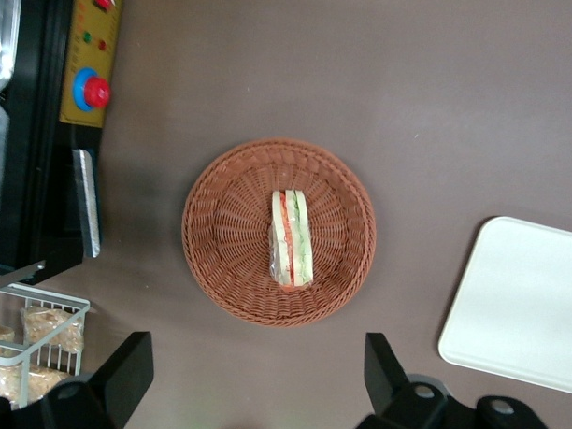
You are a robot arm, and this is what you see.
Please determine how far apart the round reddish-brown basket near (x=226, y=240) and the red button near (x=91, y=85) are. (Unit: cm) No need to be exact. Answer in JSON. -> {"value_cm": 29}
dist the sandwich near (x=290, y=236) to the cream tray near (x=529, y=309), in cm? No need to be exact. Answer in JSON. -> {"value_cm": 42}
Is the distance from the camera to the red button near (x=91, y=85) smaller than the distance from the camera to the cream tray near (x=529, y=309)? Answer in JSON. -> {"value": true}
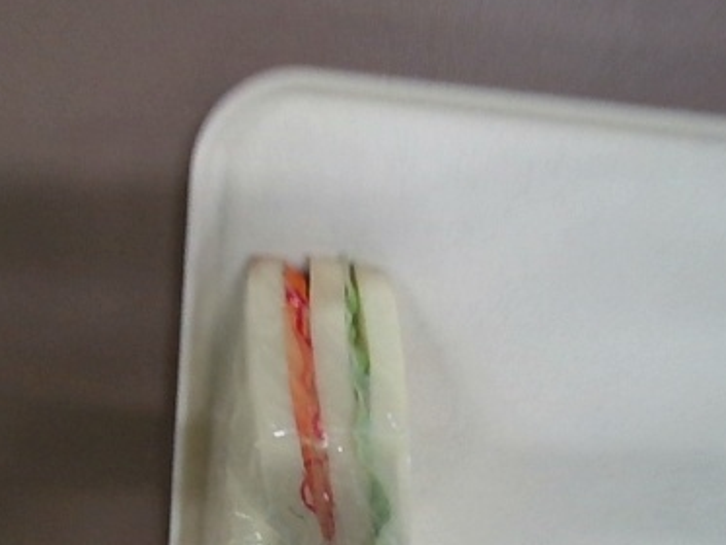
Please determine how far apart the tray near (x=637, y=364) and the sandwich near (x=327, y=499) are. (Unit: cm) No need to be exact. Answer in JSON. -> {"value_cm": 13}
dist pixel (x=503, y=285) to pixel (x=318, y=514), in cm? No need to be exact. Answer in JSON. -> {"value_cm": 10}
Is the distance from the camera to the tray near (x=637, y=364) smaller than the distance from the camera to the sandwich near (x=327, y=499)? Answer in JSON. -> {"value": false}
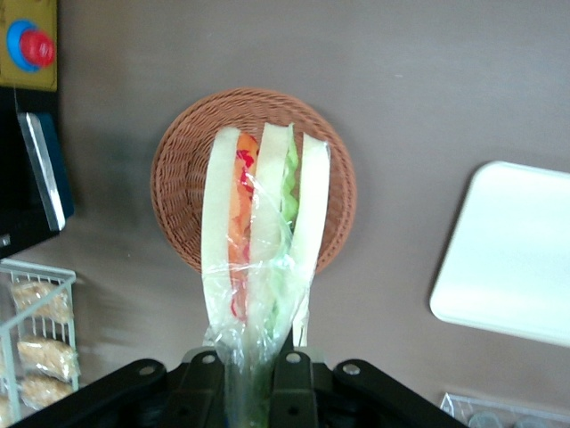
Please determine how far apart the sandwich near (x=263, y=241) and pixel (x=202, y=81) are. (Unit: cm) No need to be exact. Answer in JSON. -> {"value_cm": 43}
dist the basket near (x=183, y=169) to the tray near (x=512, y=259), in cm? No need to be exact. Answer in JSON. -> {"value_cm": 52}
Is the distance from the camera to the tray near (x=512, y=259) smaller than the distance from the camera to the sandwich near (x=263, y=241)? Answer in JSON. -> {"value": false}
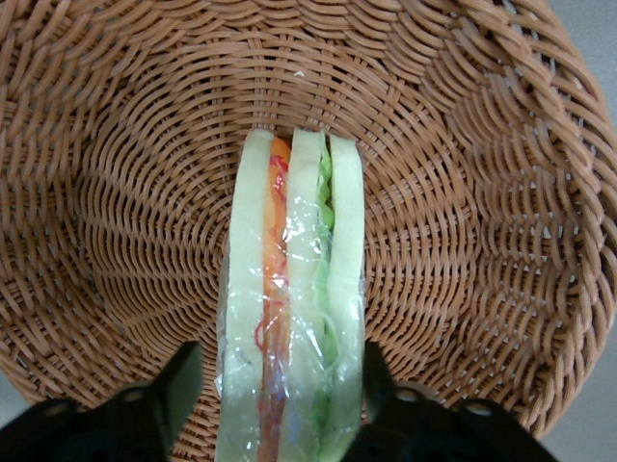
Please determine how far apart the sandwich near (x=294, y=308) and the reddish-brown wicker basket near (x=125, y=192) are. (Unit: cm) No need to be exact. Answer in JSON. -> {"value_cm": 13}
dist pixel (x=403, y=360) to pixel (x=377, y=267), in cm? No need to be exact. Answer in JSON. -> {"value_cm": 6}
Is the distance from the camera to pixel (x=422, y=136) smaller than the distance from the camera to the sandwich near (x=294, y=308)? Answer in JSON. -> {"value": false}
